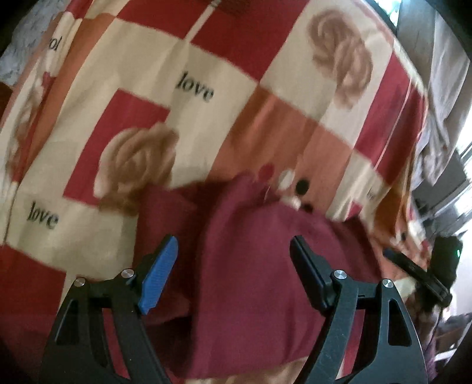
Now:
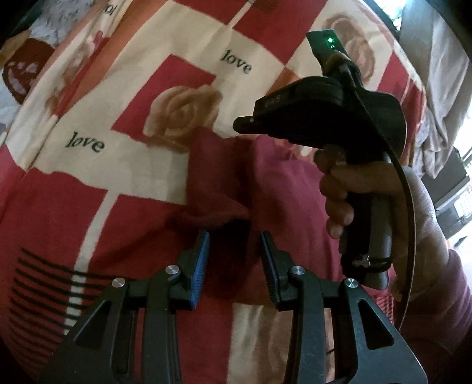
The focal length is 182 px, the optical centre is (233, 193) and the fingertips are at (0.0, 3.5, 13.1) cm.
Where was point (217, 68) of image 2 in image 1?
[172, 99]
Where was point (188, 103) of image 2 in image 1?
[140, 149]
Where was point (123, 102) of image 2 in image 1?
[72, 159]
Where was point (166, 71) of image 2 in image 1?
[114, 111]
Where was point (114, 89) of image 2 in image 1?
[62, 143]
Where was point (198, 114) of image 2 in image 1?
[151, 161]
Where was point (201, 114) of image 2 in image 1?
[155, 162]
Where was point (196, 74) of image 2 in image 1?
[148, 110]
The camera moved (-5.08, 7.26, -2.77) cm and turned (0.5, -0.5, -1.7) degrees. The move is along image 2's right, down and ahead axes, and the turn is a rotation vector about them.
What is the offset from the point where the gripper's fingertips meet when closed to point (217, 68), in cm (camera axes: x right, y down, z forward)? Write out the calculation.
Same point in image 1: (172, 99)
Lens distortion: too large to triangulate
Estimated depth ≈ 24.1 cm
Right of the camera ≈ -2.6 cm
Down from the camera ≈ -19.9 cm
Offset = (right, down, depth) - fingertips = (-2.6, -19.9, 24.1) - (0.0, 3.5, 13.1) = (-2.6, -23.4, 11.0) cm
Between the fingers? no
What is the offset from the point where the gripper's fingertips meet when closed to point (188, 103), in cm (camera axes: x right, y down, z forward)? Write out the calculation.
Same point in image 1: (140, 149)
Lens distortion: too large to triangulate
Estimated depth ≈ 23.9 cm
Right of the camera ≈ -6.6 cm
Down from the camera ≈ -13.3 cm
Offset = (right, down, depth) - fingertips = (-6.6, -13.3, 23.9) - (0.0, 3.5, 13.1) = (-6.6, -16.8, 10.8) cm
Between the fingers? no
